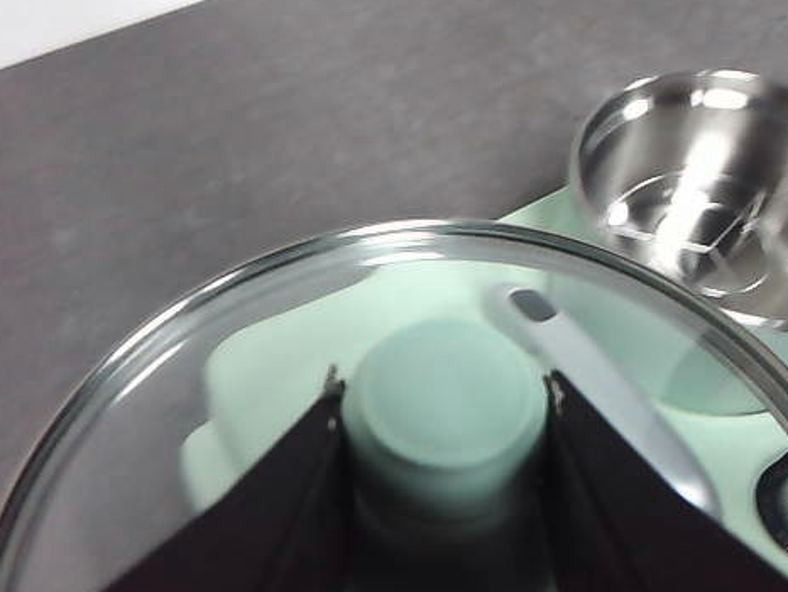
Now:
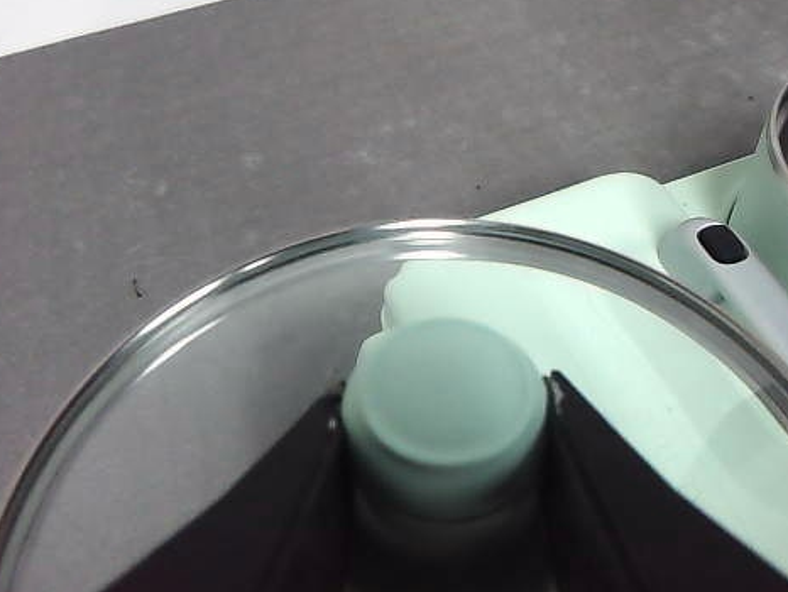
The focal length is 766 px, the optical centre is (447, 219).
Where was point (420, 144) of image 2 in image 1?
[249, 200]
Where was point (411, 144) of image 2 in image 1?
[240, 201]
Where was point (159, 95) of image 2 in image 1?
out of view
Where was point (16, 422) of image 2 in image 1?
out of view
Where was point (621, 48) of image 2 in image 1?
[449, 77]
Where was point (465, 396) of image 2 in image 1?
moved
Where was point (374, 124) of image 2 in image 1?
[198, 183]
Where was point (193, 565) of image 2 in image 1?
on the gripper
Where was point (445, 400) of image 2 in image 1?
moved
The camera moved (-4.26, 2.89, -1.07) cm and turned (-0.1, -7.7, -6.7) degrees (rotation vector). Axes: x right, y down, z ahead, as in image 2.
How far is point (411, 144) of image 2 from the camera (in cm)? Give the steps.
In image 1: (240, 201)
Lens distortion: small
With the camera's turn undone = (240, 201) rotated by (0.1, 7.7, 6.7) degrees = (350, 183)
Parallax in x = 350 − 411 = -61 px
Pixels from centre = 350 − 447 = -97 px
Depth = (focal length × move right − pixels from centre × move ahead) / parallax = (766 × (-4.26) − (-97) × (-1.07)) / (-61) = (-3263.16 − 103.79) / (-61) = -3366.95 / (-61) = 55.2 cm
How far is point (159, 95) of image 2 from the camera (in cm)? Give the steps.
In image 1: out of view, so can't triangulate
Estimated depth ≈ 59.9 cm
